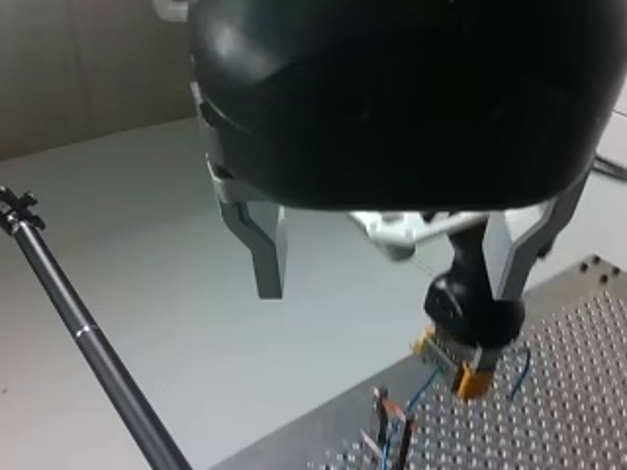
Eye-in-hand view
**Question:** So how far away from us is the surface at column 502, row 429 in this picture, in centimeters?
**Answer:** 57 cm, roughly.

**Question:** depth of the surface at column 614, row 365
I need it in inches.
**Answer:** Estimated at 25 in.

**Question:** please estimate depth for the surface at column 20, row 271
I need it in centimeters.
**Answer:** I'd estimate 177 cm.

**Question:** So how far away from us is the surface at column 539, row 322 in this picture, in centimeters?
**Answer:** It's 70 cm away.

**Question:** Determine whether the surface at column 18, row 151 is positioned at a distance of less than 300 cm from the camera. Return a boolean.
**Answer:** true

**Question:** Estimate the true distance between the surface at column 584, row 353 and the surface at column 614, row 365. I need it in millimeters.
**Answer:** It comes to 32 mm.

